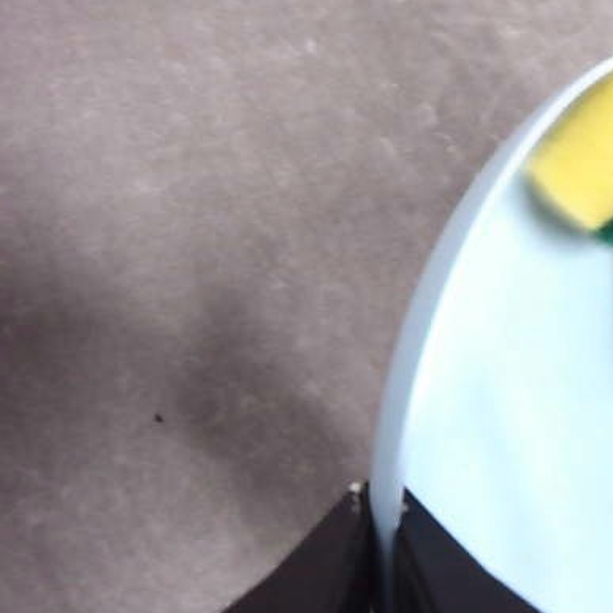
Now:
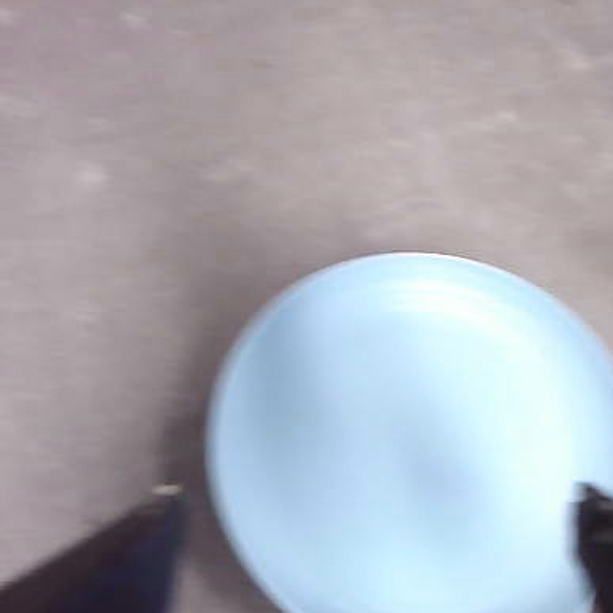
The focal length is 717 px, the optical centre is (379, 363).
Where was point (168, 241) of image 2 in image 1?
out of view
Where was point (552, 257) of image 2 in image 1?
[365, 227]
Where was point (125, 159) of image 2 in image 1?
out of view
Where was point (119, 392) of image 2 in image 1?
out of view
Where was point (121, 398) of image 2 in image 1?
out of view
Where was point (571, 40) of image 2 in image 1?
out of view
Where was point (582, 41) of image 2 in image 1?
out of view
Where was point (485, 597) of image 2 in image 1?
out of view
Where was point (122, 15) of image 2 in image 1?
out of view
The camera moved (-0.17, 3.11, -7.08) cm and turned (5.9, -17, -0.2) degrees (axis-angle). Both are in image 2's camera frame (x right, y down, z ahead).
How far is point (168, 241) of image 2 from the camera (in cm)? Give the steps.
Match in image 1: out of view, so can't triangulate
Depth ≈ 40.2 cm
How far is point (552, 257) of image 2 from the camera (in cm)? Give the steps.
Match in image 1: (365, 227)
Lens distortion: small
Without the rotation = (365, 227) rotated by (-5.9, 17, 0.2) degrees = (582, 299)
Disparity in y = 299 - 257 = 42 px
Pixels from centre = 299 - 363 = -64 px
Depth = (focal length * move down - pixels from centre * move ahead) / disparity = (717 * 3.11 - (-64) * (-7.08)) / 42 = (2229.87 - 453.12) / 42 = 1776.75 / 42 = 42.3 cm
